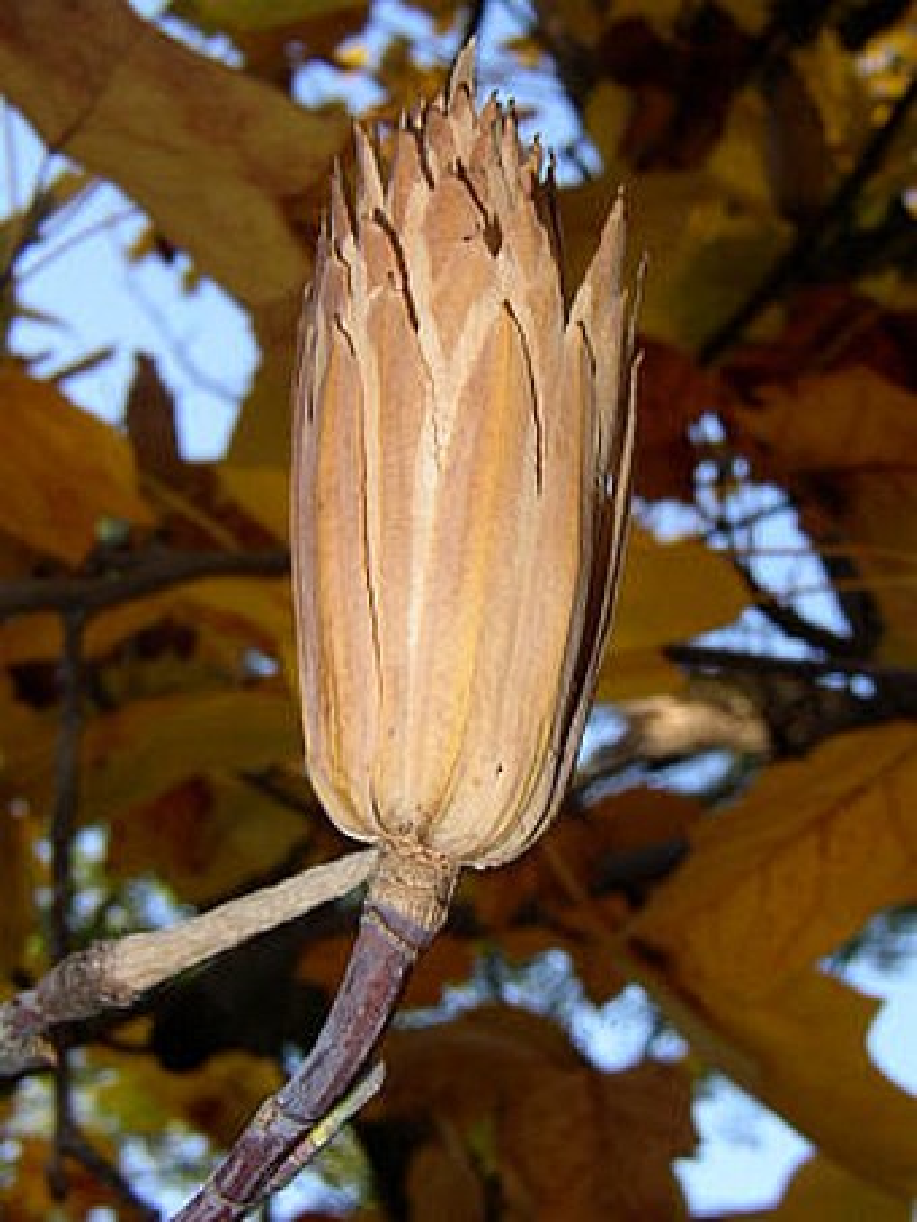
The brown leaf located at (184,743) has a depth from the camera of 41 centimetres.
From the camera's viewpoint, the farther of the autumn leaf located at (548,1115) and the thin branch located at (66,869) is the autumn leaf.
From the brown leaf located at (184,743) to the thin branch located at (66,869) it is 6 centimetres.
